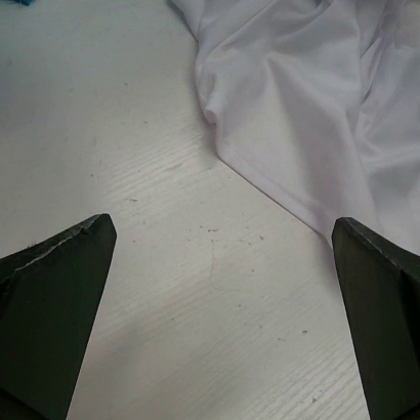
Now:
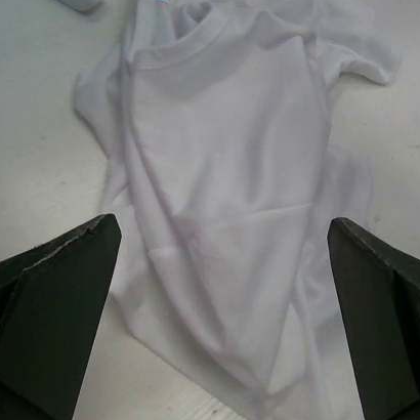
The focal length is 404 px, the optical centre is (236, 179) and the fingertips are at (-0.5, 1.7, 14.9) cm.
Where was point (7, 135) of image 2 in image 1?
[94, 82]
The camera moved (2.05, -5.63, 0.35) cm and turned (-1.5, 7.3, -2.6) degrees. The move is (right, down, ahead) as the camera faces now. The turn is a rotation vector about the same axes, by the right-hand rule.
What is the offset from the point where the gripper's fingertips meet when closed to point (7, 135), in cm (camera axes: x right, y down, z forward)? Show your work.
In image 1: (94, 82)
Lens distortion: small
Corrected for the turn = (94, 82) rotated by (1.5, -7.3, 2.6) degrees = (37, 57)
Shift in y = 57 - 135 = -78 px
Pixels from centre = 57 - 179 = -122 px
Depth = (focal length · move down - pixels from centre · move ahead) / shift = (404 · (-5.63) - (-122) · 0.35) / (-78) = (-2274.52 - (-42.7)) / (-78) = -2231.82 / (-78) = 28.6 cm
Right of the camera ≈ -16.4 cm
Down from the camera ≈ -3.2 cm
Offset = (right, down, depth) - fingertips = (-16.4, -3.2, 28.6) - (-0.5, 1.7, 14.9) = (-15.9, -4.9, 13.7) cm
Between the fingers? no
